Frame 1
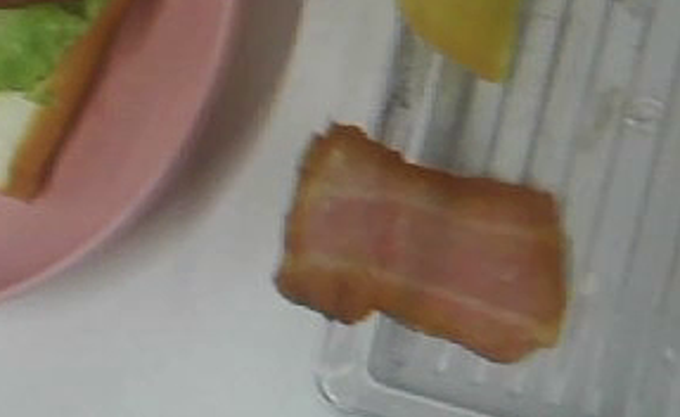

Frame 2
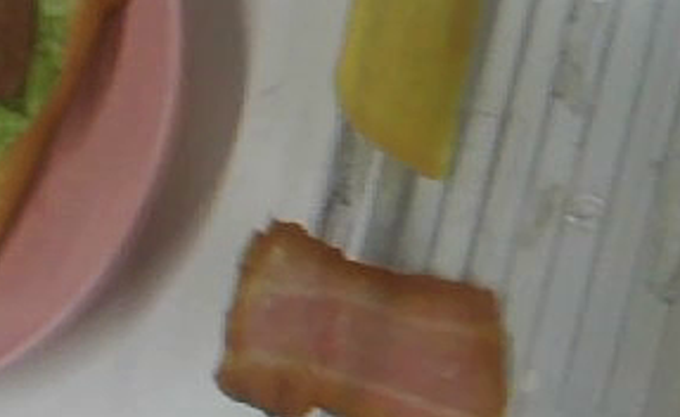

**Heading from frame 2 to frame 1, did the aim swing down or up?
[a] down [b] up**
a

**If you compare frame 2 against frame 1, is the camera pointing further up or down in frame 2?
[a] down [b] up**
b

